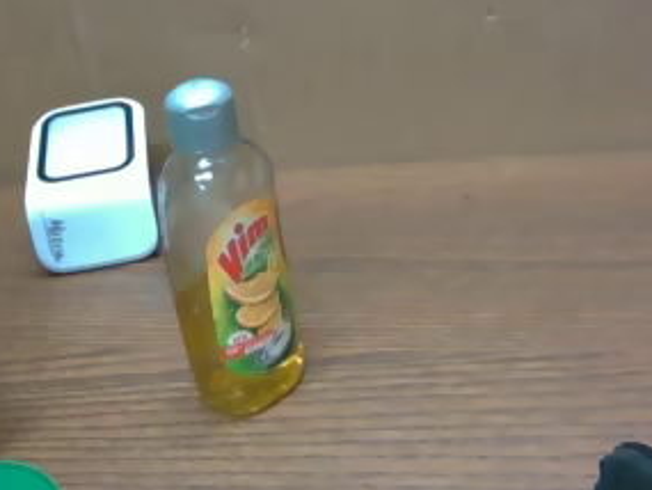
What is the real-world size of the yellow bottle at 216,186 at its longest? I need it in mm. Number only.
165

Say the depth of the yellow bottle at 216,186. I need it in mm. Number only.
330

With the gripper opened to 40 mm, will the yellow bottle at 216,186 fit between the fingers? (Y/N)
N

